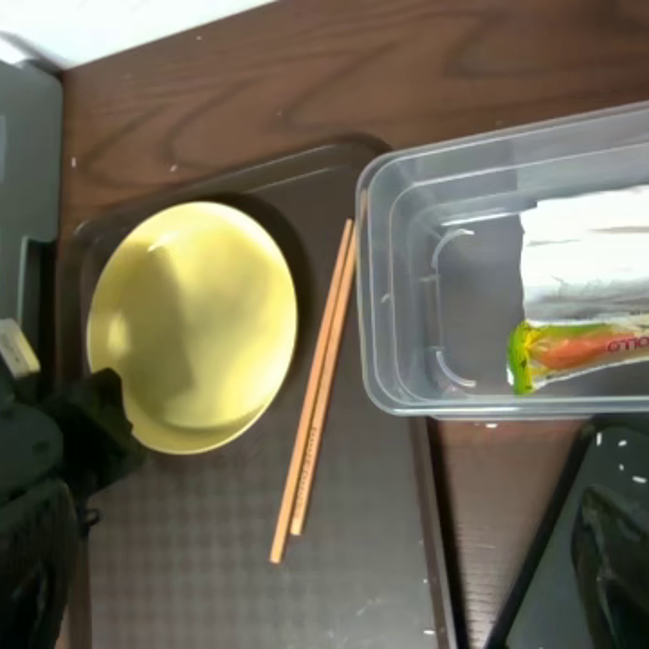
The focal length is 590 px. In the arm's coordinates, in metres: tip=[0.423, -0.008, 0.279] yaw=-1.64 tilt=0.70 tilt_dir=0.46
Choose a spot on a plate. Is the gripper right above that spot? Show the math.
Plate: at (191, 321)
Going straight down, the gripper lands at: (504, 453)
Error right in the image ≈ -0.226 m
Error up in the image ≈ 0.094 m
Image right, in the arm's axes = (cos(yaw), sin(yaw)) = (cos(-1.64), sin(-1.64)) = (-0.069, -0.998)
Image up, in the arm's axes = (-sin(yaw), cos(yaw)) = (0.998, -0.069)
Move = error right · image right + error up · image up = -0.226 · (-0.069, -0.998) + 0.094 · (0.998, -0.069) = (0.109, 0.219) m
New position = tip + move = (0.423, -0.008) + (0.109, 0.219) = (0.532, 0.211) m
Length of the move = √(0.109² + 0.219²) = 0.245 m
Lined up (within 0.02 m)? 0.245 ≥ 0.02, so no
